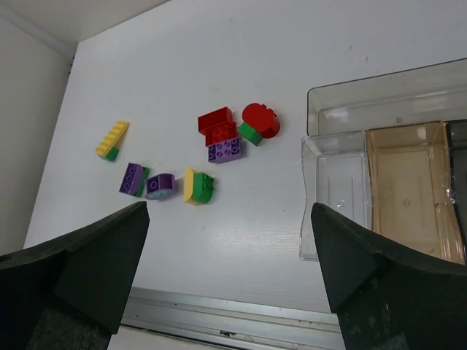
[request] Trimming one side off the image so that the purple brick located at (x=133, y=174) stays in, which side goes, the left or right?
[reply] right
[request] To reach the yellow lego located at (x=120, y=127) starting at the green lego located at (x=246, y=131), which would be the wrong way to move in the image, right or left?
[reply] right
[request] To slide the purple lego located at (x=226, y=151) toward the yellow lego located at (x=120, y=127), which way do I push it, right or left, from the camera's view?
[reply] left
[request] If the purple brick located at (x=133, y=174) is the target, which direction of camera turn would correct the aim, right or left?
[reply] left
